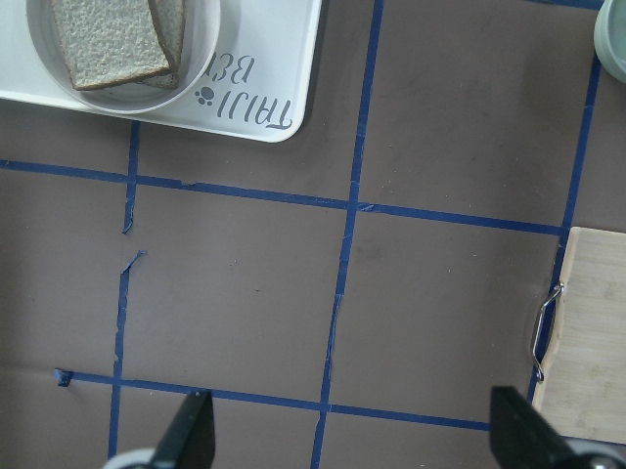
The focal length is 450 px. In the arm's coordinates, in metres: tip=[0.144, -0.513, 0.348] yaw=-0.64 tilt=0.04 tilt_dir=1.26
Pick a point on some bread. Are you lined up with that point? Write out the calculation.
Bread: pixel (111, 48)
Where the gripper would land: (331, 263)
Offset right in the picture: about -0.213 m
Offset up in the picture: about 0.227 m
Picture right, in the arm's axes = (cos(yaw), sin(yaw)) = (cos(-0.64), sin(-0.64)) = (0.802, -0.597)
Picture up, in the arm's axes = (-sin(yaw), cos(yaw)) = (0.597, 0.802)
Move = offset right * picture right + offset up * picture up = -0.213 * (0.802, -0.597) + 0.227 * (0.597, 0.802) = (-0.035, 0.309) m
New position = tip + move = (0.144, -0.513) + (-0.035, 0.309) = (0.109, -0.204) m
Length of the move = sqrt((-0.035)^2 + 0.309^2) = 0.311 m
Lined up (within 0.02 m)? 0.311 >= 0.02, so no
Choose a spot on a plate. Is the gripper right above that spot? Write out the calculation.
Plate: pixel (131, 98)
Where the gripper would land: (331, 263)
Offset right in the picture: about -0.211 m
Offset up in the picture: about 0.186 m
Picture right, in the arm's axes = (cos(yaw), sin(yaw)) = (cos(-0.64), sin(-0.64)) = (0.802, -0.597)
Picture up, in the arm's axes = (-sin(yaw), cos(yaw)) = (0.597, 0.802)
Move = offset right * picture right + offset up * picture up = -0.211 * (0.802, -0.597) + 0.186 * (0.597, 0.802) = (-0.058, 0.275) m
New position = tip + move = (0.144, -0.513) + (-0.058, 0.275) = (0.086, -0.238) m
Length of the move = sqrt((-0.058)^2 + 0.275^2) = 0.281 m
Lined up (within 0.02 m)? 0.281 >= 0.02, so no
